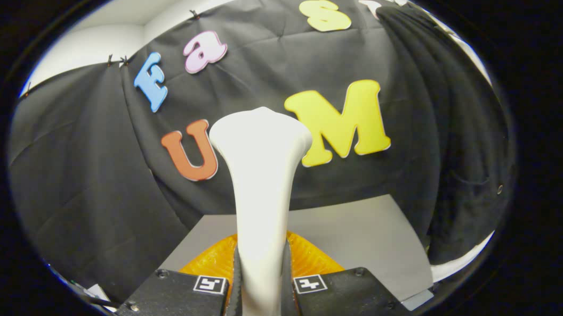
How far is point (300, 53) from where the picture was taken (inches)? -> 20.1 in.
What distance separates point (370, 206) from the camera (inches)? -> 14.8 in.
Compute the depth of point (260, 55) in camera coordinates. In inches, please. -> 20.5 in.
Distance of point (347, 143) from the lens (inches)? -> 24.5 in.
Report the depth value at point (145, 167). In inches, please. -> 28.8 in.
